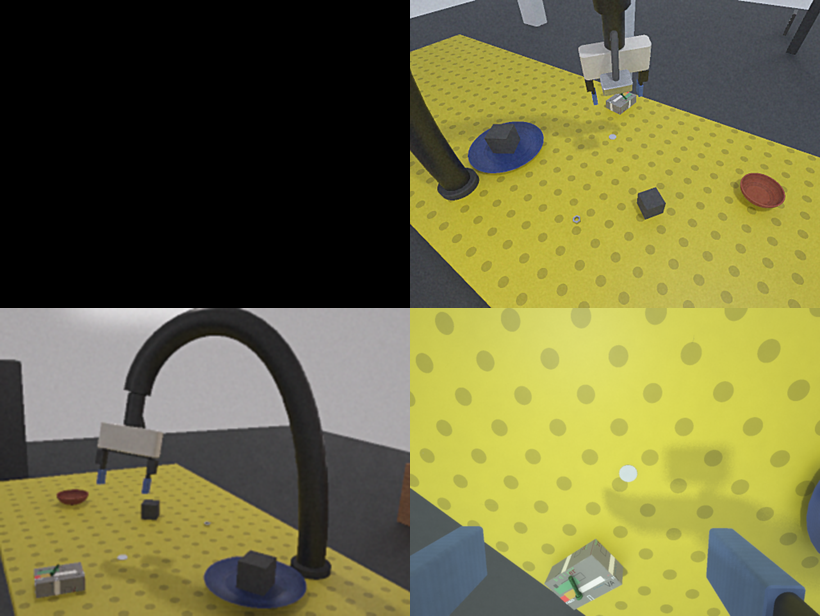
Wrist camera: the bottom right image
### Ignoring left-right and up-down, how far ahead of the fingers along the gripper's axis is the coin?
0.157 m

### For this frame, decide whether the end effector is aligned with the coin to within 0.01 m. (Y/N)
N

### How far is the fingertip position from the box?
0.210 m

### Could you work out the full three-part move from my fingertips to the bolt?
Left by 0.047 m, then down by 0.152 m, then forward by 0.158 m

